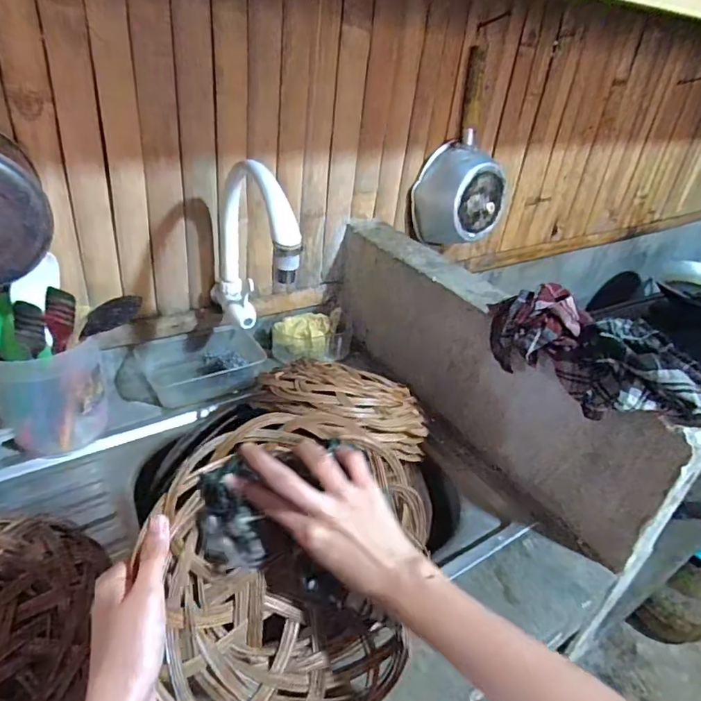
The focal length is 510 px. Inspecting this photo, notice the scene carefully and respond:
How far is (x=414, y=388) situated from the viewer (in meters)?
0.808

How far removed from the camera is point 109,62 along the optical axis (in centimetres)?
58.2

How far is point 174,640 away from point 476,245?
0.959 meters

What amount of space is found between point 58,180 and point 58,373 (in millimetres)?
229

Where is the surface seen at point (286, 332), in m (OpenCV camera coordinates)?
(-0.108, -0.031, 0.862)

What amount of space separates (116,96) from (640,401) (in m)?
0.667

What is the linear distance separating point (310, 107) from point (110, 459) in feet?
1.838

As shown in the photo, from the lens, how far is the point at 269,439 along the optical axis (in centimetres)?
40.9

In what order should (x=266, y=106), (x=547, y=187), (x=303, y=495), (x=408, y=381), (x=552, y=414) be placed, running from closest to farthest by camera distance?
1. (x=303, y=495)
2. (x=552, y=414)
3. (x=266, y=106)
4. (x=408, y=381)
5. (x=547, y=187)

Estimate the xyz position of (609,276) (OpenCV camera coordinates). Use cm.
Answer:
(79.0, -22.5, 155.9)

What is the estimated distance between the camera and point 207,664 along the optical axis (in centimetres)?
36.8

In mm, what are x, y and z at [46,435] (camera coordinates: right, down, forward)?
(-375, 105, 631)

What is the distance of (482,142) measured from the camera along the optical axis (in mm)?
974

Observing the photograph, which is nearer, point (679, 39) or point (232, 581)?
point (232, 581)

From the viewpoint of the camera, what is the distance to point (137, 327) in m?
0.749

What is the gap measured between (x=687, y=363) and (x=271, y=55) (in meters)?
0.618

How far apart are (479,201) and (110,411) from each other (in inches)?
27.28

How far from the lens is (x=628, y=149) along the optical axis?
127.2 cm

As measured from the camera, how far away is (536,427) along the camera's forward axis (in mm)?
632

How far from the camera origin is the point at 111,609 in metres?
0.319

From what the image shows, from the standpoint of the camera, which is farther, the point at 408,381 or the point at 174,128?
the point at 408,381

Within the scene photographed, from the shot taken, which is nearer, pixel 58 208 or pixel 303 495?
pixel 303 495

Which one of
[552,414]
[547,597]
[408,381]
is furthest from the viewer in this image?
[408,381]
